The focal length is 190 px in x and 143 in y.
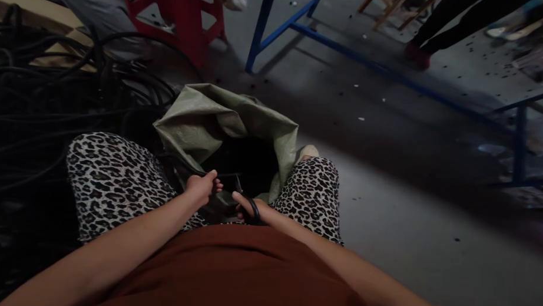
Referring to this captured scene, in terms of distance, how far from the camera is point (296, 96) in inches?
43.22

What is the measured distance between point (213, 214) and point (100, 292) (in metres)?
0.42

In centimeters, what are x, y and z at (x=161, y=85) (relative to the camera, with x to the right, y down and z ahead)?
(-51.1, -41.1, 84.7)

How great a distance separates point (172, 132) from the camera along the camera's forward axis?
492 millimetres

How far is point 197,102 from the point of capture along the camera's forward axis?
1.458ft

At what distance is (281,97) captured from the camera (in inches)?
41.59

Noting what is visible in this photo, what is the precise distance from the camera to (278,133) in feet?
1.96

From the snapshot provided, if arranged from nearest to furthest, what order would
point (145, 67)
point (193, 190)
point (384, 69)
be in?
point (193, 190) → point (145, 67) → point (384, 69)

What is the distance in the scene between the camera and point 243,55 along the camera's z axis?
112.4cm

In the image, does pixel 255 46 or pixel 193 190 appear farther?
pixel 255 46

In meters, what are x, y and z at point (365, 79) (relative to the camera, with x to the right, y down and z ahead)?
(0.583, -0.611, 1.334)

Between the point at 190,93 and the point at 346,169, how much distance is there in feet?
3.00

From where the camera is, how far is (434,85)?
153.0 centimetres

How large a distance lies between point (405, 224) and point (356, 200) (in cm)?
27.7

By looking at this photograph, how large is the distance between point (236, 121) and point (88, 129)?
0.45 metres

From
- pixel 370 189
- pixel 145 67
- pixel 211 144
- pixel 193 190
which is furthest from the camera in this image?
pixel 370 189

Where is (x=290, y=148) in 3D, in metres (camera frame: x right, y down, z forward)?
(0.052, -0.015, 0.565)

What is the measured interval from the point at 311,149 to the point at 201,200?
69.3cm

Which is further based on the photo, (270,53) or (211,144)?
(270,53)

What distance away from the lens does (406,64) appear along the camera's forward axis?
1495mm

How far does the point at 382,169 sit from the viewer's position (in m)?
1.15

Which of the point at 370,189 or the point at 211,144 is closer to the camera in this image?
the point at 211,144

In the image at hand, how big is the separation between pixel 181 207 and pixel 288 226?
0.656 feet
